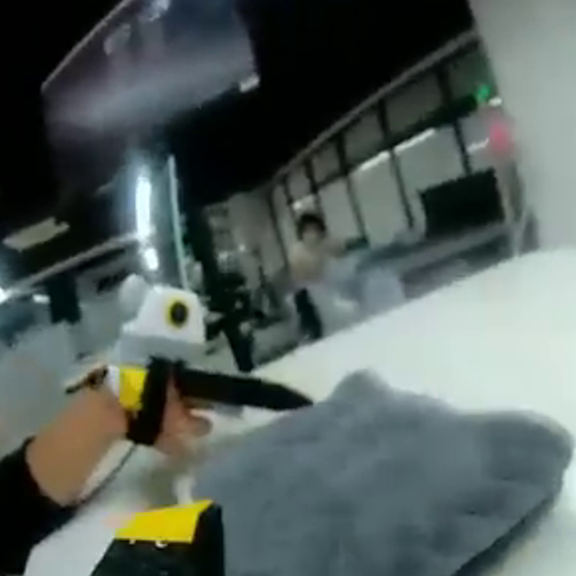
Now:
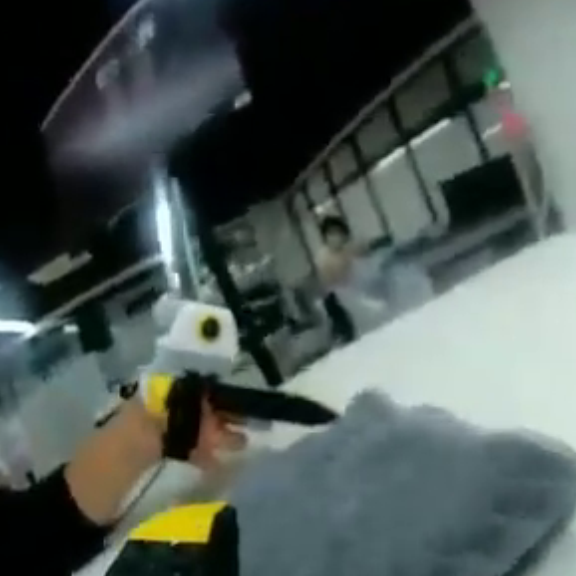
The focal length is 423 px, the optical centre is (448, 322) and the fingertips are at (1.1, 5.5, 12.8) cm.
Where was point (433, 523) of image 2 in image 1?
[425, 494]
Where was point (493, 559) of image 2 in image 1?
[492, 523]
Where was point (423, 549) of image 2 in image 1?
[415, 517]
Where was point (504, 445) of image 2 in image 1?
[505, 422]
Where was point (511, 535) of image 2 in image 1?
[510, 501]
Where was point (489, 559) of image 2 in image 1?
[488, 523]
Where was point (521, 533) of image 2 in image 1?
[518, 501]
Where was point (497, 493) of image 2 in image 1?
[497, 463]
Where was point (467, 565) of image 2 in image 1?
[465, 528]
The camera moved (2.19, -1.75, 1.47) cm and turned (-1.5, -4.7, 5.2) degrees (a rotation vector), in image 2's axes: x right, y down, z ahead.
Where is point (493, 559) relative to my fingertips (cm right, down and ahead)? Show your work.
Match in image 1: (492, 523)
Lens distortion: too large to triangulate
Depth by eye ≈ 14.7 cm
Right of the camera ≈ 1.7 cm
Down from the camera ≈ 9.3 cm
From the fingertips = (right, down, depth) - fingertips = (1.7, 9.3, 14.7) - (1.1, 5.5, 12.8) = (0.6, 3.8, 1.9) cm
Between the fingers? no
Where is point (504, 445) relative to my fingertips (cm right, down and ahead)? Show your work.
Match in image 1: (505, 422)
Lens distortion: small
With the camera's turn undone = (505, 422) rotated by (1.5, 4.7, -5.2) degrees = (549, 405)
Shift in x = 549 - 504 = 45 px
Pixels from centre = 549 - 448 = 101 px
Depth = (focal length * move right - pixels from centre * move ahead) / shift = (423 * 2.19 - 101 * 1.47) / 45 = (926.37 - 148.47) / 45 = 777.9 / 45 = 17.3 cm
Right of the camera ≈ 2.3 cm
Down from the camera ≈ 5.2 cm
From the fingertips = (right, down, depth) - fingertips = (2.3, 5.2, 17.3) - (1.1, 5.5, 12.8) = (1.2, -0.3, 4.5) cm
Between the fingers? no
